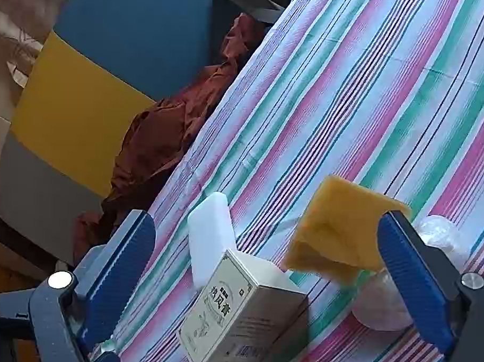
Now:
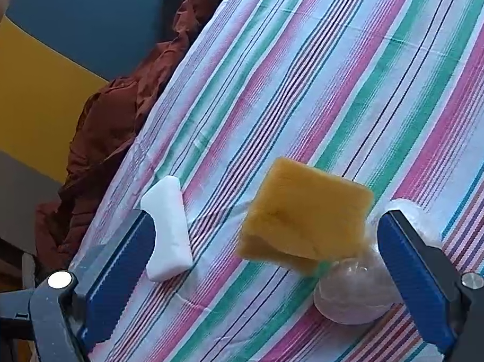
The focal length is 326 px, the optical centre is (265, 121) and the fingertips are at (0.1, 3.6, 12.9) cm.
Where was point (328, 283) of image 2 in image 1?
[366, 293]
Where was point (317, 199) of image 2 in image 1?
[361, 213]
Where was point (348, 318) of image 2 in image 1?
[383, 324]
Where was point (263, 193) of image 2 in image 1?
[312, 207]
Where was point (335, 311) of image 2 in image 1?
[372, 318]
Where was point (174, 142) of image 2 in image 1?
[223, 162]
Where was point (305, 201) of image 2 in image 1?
[349, 215]
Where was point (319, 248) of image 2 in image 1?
[361, 258]
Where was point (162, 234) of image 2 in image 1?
[209, 246]
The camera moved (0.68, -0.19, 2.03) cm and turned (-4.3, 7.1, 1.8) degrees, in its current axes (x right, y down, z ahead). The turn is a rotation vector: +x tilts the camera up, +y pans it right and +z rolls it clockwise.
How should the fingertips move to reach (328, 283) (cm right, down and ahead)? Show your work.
In image 1: (366, 293)
Lens distortion: too large to triangulate
Depth ≈ 14.3 cm
Right of the camera ≈ 3.1 cm
Down from the camera ≈ 7.9 cm
From the fingertips = (right, down, depth) − fingertips = (3.1, 7.9, 14.3) − (0.1, 3.6, 12.9) = (3.0, 4.3, 1.4) cm
Is that point where the fingertips would close? no
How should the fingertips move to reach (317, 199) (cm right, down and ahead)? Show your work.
In image 1: (361, 213)
Lens distortion: too large to triangulate
Depth ≈ 14.0 cm
Right of the camera = (x − centre x) × depth / focal length = (317 − 265) × 14.0 / 326 = 2.2 cm
Down from the camera = (y − centre y) × depth / focal length = (199 − 121) × 14.0 / 326 = 3.3 cm
From the fingertips = (right, down, depth) − fingertips = (2.2, 3.3, 14.0) − (0.1, 3.6, 12.9) = (2.1, -0.3, 1.1) cm
Is that point where the fingertips would close? maybe
